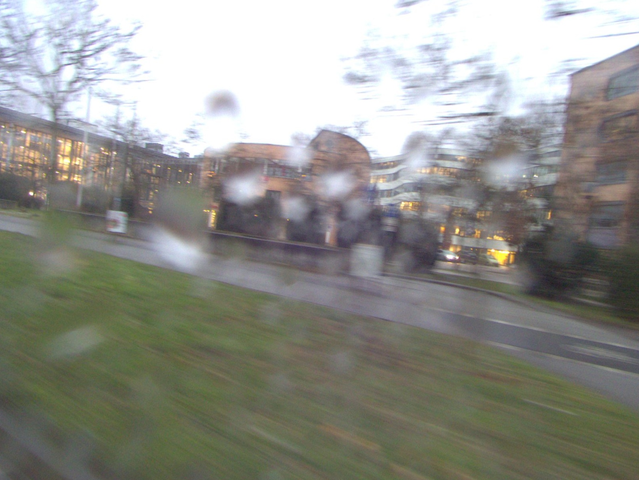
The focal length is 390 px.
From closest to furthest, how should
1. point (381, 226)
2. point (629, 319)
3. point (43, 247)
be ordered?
point (629, 319), point (43, 247), point (381, 226)

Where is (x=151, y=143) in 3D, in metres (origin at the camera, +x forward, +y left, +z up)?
(27.63, 11.32, 6.26)

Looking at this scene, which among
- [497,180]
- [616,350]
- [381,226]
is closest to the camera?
[497,180]

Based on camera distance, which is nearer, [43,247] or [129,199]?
[43,247]

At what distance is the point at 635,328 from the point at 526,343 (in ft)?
15.9

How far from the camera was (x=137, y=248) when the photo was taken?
15.3 metres

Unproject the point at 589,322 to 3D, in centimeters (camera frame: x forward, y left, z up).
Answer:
(941, -675, -197)

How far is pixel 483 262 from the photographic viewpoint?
5.11m

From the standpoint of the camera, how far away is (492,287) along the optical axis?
1400 cm

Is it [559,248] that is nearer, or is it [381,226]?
[559,248]

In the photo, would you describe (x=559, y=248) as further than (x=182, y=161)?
No

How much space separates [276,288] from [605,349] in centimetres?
691

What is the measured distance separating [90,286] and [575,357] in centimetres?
814

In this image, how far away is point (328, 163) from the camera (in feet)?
68.5

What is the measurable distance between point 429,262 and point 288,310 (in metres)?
11.6

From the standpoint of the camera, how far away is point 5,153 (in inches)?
1653

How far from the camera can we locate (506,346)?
637 centimetres

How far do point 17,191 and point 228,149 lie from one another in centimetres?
3142

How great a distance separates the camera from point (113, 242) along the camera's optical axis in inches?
665

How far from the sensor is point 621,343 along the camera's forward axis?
7.38m

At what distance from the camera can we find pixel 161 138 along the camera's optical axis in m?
28.9

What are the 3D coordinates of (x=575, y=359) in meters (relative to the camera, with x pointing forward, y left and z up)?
(6.00, -4.09, -1.83)

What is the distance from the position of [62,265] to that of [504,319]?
10.1m
